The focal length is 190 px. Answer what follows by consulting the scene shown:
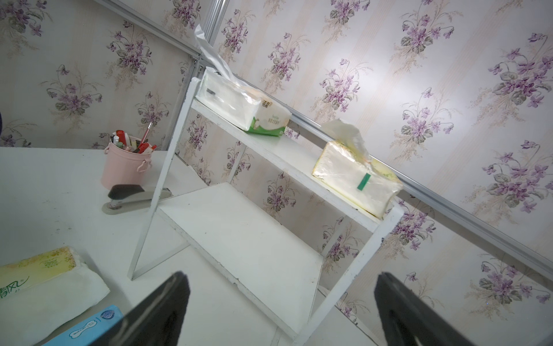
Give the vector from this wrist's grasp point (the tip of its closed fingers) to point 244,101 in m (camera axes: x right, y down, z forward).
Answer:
(-0.042, -0.131, 0.143)

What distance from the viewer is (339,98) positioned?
58.0 centimetres

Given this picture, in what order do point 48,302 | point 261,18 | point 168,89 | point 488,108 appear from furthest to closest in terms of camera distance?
1. point 168,89
2. point 261,18
3. point 488,108
4. point 48,302

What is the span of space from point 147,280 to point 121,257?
0.227 feet

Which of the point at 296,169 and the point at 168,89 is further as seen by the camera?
the point at 168,89

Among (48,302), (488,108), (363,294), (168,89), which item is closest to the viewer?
(48,302)

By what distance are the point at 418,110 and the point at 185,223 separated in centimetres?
58.9

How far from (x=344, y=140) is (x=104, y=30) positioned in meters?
0.716

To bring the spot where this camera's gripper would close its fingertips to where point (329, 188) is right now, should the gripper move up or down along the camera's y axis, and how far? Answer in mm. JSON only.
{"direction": "up", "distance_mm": 33}

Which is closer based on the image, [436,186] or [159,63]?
[436,186]

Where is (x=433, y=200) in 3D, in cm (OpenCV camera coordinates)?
(37.6, 6.5, 46.9)

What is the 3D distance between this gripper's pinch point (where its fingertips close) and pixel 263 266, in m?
0.244

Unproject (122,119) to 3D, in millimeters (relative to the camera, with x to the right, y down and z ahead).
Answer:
(-548, -171, 680)

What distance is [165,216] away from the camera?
30.9 centimetres

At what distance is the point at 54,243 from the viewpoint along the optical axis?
34.6cm

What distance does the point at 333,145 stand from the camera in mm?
225

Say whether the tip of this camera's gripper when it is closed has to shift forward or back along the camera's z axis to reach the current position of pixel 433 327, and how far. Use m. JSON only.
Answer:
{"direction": "back", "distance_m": 0.034}

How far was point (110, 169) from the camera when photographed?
0.491 m

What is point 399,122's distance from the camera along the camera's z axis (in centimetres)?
52.0

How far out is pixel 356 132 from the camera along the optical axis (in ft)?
0.672

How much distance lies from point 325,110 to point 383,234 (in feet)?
1.523

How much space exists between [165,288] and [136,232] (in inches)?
18.20

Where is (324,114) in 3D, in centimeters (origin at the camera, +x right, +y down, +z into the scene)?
(14.1, -16.6, 60.0)

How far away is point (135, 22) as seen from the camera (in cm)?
54.4

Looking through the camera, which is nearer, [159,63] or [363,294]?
[363,294]

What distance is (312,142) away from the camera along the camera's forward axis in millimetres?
620

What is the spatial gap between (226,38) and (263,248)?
717mm
